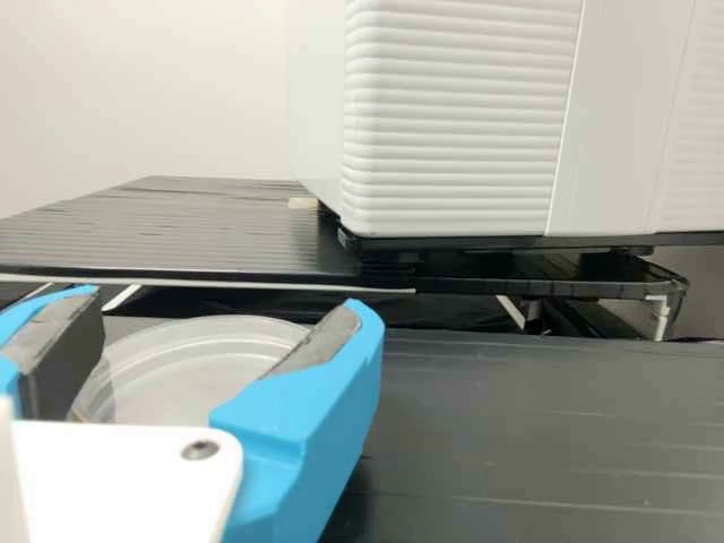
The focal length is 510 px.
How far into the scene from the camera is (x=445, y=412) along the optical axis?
199mm

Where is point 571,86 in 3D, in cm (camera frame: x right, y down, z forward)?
(12.3, -10.7, 29.9)

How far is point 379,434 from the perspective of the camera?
18.3 cm

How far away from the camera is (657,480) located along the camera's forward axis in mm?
167

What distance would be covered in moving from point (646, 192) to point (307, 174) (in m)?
0.313

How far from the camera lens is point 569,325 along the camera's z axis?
21.92 inches

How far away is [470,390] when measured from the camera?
216mm

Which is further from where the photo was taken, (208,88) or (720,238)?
(208,88)

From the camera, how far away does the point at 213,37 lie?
891 millimetres

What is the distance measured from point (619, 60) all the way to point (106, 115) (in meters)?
0.897

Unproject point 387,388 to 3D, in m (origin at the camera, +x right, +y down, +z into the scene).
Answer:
(0.011, 0.050, 0.214)

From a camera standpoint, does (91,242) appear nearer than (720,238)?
No

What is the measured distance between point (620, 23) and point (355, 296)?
0.240 metres

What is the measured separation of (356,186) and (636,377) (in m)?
0.176

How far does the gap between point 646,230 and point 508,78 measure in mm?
141

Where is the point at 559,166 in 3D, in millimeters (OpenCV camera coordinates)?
(121, -64, 314)

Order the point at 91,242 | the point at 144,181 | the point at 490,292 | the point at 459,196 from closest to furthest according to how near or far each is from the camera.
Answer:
the point at 459,196, the point at 490,292, the point at 91,242, the point at 144,181

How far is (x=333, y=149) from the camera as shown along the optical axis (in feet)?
1.205

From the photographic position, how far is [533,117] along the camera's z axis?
303 mm

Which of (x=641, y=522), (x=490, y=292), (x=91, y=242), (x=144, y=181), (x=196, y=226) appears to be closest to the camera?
(x=641, y=522)

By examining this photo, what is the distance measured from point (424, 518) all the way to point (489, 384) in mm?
87

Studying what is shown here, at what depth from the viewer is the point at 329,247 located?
0.465 meters

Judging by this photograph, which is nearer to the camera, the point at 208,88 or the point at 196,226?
the point at 196,226
